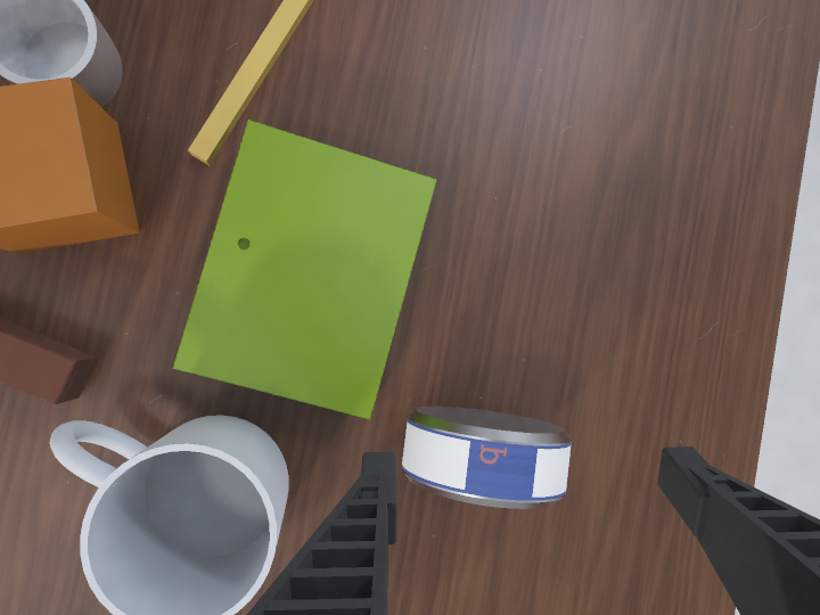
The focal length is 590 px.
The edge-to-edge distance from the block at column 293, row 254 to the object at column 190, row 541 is 0.8 in.
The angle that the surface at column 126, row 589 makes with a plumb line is 0 degrees.
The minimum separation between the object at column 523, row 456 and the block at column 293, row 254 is 0.7 in.
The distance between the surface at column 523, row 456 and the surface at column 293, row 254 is 6.1 in.
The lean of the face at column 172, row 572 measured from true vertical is 0 degrees.
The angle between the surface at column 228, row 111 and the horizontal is 1 degree.
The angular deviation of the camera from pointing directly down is 8 degrees.
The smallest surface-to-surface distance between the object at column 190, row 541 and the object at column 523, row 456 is 2.4 in.
